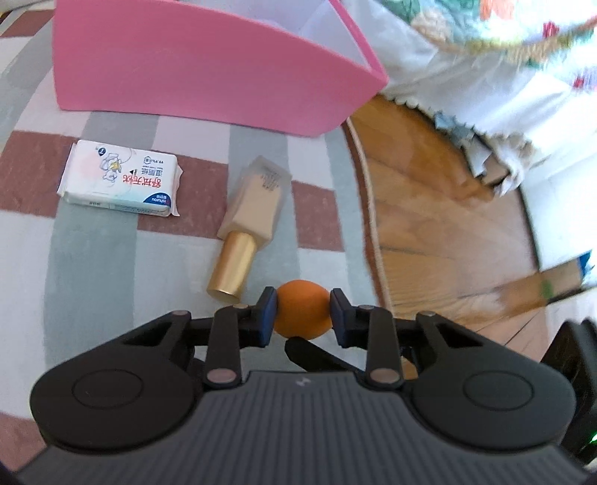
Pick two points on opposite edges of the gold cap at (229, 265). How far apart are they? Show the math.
Actual span ≈ 2.1 cm
Edge pixels: (217, 261), (248, 272)
Span in the image = √((248 - 217)² + (272 - 261)²) = 33 px
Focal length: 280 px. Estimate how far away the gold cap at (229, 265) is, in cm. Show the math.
Depth = focal length · actual span / span in the image = 280 · 2.1 / 33 = 17.8 cm
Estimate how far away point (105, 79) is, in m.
0.141
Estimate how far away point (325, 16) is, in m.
0.283
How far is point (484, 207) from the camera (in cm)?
65.5
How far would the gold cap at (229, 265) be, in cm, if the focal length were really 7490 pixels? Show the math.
Depth = focal length · actual span / span in the image = 7490 · 2.1 / 33 = 476.6 cm
